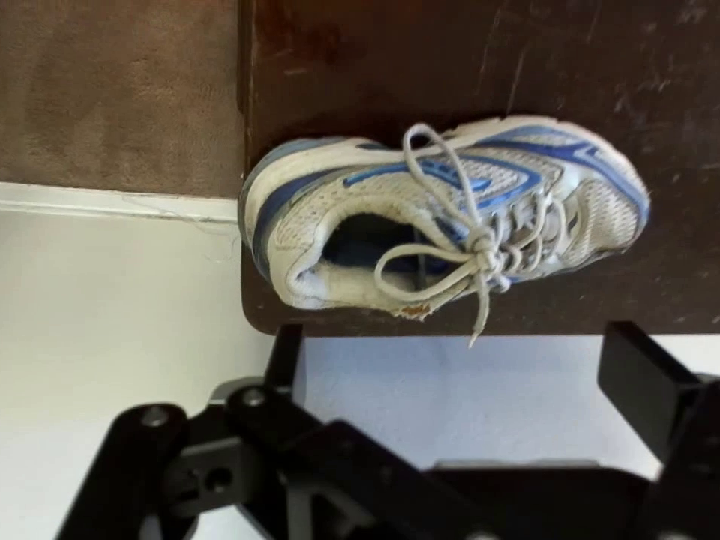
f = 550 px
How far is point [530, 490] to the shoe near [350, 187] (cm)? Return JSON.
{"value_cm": 23.1}
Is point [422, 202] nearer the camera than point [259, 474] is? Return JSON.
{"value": false}
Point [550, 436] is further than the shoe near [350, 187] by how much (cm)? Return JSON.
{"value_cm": 44.6}
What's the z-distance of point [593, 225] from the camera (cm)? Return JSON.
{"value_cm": 35.4}
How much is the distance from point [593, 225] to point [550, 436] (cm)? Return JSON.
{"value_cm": 48.5}
